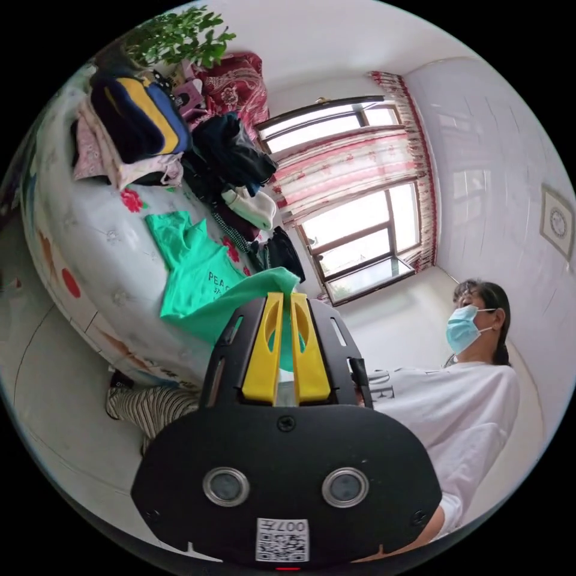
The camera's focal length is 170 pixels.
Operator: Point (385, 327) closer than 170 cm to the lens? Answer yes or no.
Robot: No
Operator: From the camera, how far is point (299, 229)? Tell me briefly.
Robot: In this image, the depth of point (299, 229) is roughly 229.1 cm.
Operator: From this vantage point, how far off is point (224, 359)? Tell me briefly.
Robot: Point (224, 359) lies at roughly 7.3 cm from the camera.
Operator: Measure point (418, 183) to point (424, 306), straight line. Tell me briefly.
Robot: The distance separating point (418, 183) and point (424, 306) is roughly 187.1 cm.
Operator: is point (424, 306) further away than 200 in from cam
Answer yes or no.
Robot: No
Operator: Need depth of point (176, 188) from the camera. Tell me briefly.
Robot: Relative to the camera, point (176, 188) sits at a depth of 50.5 cm.
